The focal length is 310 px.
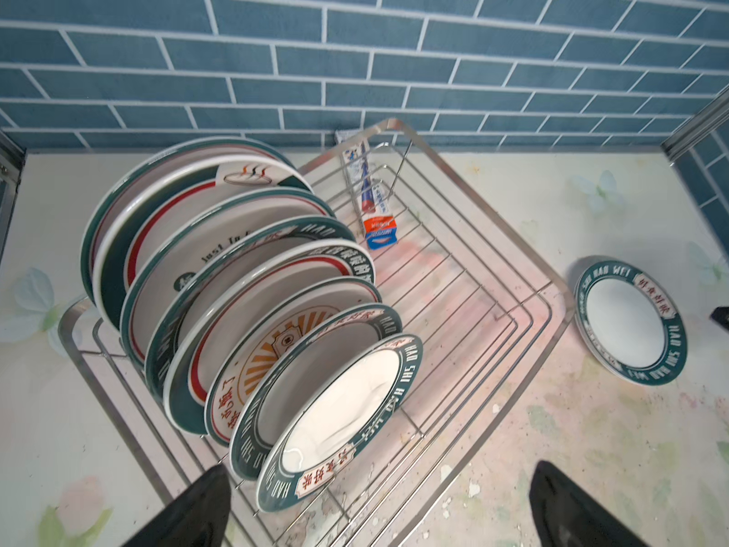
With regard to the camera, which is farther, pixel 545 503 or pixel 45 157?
pixel 45 157

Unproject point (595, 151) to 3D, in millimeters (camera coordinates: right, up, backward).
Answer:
(476, 232, -630)

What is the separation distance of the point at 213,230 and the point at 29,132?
1.434 feet

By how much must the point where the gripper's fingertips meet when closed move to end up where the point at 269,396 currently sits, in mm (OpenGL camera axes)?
(-75, -29, -140)

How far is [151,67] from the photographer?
1.317ft

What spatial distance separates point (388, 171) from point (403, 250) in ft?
0.44

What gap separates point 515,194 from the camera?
1.755 feet

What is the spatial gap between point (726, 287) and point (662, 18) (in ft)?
1.40

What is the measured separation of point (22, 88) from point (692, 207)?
1.07 m

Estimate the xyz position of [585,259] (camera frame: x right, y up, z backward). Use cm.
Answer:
(36.9, 2.0, -49.9)

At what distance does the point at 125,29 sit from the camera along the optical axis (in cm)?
36.5

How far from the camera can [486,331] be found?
0.42 m

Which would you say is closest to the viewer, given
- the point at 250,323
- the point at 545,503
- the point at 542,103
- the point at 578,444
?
the point at 545,503

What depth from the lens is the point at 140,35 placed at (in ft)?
1.22

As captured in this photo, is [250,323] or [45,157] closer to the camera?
[250,323]

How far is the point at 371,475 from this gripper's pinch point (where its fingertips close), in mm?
289

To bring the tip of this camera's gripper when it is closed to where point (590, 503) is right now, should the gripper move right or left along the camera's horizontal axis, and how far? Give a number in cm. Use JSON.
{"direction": "right", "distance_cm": 4.6}

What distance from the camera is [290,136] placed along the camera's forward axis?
1.688 feet

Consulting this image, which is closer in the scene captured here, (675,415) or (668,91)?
(675,415)

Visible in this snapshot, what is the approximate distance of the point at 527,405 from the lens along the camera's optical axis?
1.269 feet

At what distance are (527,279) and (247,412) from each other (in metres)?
0.43

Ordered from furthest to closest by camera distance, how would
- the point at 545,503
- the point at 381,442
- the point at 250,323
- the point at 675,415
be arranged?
the point at 675,415 > the point at 381,442 > the point at 250,323 > the point at 545,503

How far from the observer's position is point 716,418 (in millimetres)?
415

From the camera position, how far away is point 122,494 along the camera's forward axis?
0.30 metres

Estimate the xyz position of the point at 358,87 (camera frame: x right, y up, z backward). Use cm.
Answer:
(-0.8, 24.4, -45.9)

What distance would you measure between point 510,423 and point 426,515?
14.8 centimetres

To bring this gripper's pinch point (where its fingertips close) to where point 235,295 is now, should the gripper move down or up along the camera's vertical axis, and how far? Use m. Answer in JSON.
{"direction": "up", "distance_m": 0.044}
